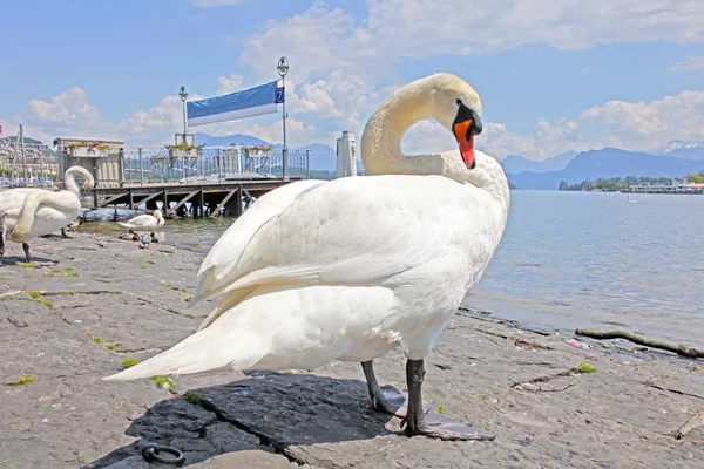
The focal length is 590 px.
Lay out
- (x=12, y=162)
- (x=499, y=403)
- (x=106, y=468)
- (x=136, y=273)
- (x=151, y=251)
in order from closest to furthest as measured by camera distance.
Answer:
(x=106, y=468)
(x=499, y=403)
(x=136, y=273)
(x=151, y=251)
(x=12, y=162)

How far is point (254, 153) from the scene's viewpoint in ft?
116

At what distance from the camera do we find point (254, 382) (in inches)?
147

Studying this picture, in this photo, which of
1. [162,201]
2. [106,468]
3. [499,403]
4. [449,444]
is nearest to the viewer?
[106,468]

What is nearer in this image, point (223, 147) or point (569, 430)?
point (569, 430)

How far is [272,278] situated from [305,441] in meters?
0.87

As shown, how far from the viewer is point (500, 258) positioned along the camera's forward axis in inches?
669

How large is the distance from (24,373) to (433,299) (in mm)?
2583

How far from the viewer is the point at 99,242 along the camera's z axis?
46.1 ft

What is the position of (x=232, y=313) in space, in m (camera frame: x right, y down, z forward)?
(-0.52, 0.35, 2.61)

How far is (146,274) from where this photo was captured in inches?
349

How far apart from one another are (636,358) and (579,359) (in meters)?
1.22

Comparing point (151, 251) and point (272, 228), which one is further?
point (151, 251)

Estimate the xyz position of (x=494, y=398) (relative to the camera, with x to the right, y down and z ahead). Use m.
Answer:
(0.94, 1.08, 3.91)

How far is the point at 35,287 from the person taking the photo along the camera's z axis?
6.55 m

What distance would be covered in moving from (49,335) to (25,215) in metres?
5.45

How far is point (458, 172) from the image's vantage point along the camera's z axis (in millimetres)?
3203

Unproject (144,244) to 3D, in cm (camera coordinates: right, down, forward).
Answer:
(-502, 24, 1434)

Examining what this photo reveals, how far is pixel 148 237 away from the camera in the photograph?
15.6m

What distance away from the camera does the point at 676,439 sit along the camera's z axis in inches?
142

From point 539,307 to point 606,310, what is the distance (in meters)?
1.15

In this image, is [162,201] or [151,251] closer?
[151,251]

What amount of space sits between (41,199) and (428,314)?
8.52 metres
